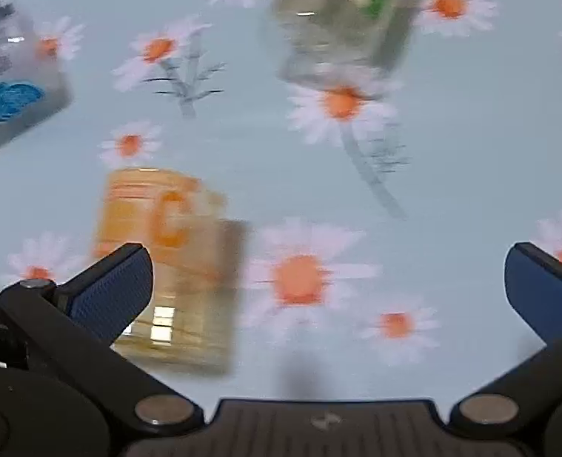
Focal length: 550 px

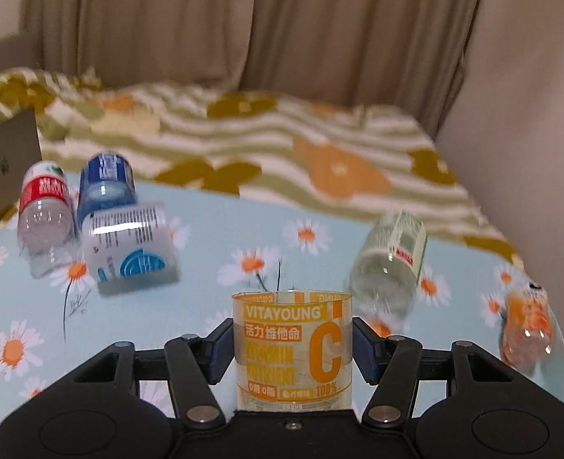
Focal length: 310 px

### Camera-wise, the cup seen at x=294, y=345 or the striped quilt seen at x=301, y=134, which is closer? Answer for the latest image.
Of the cup seen at x=294, y=345 and the striped quilt seen at x=301, y=134, the camera is closer to the cup.

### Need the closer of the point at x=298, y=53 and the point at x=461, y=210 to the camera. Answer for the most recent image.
Measured from the camera, the closer of the point at x=298, y=53 and the point at x=461, y=210 is the point at x=461, y=210.

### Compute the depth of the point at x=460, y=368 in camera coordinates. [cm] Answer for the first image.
The distance from the camera to the point at x=460, y=368 comes out to 23.7 cm.

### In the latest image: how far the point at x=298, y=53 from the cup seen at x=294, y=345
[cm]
Measured point to point, the point at x=298, y=53 and the cup seen at x=294, y=345 are 133.5 cm apart.

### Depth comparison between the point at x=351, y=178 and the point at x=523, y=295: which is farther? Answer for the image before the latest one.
Of the point at x=351, y=178 and the point at x=523, y=295, the one with the larger depth is the point at x=351, y=178.

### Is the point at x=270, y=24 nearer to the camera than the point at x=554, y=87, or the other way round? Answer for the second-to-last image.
The nearer to the camera, of the point at x=554, y=87 and the point at x=270, y=24, is the point at x=554, y=87.

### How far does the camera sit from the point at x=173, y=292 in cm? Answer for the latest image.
The camera is separated from the point at x=173, y=292 by 24.5 cm.

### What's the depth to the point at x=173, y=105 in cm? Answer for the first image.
The point at x=173, y=105 sits 32.0 cm from the camera.

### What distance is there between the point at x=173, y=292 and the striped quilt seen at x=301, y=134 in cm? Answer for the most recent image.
The actual distance between the point at x=173, y=292 and the striped quilt seen at x=301, y=134 is close to 71.5 cm.

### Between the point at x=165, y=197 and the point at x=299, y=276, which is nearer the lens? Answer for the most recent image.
Between the point at x=299, y=276 and the point at x=165, y=197, the one closer to the camera is the point at x=299, y=276.

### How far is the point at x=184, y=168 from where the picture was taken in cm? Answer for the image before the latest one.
The z-distance from the camera to the point at x=184, y=168 is 30.3 cm.

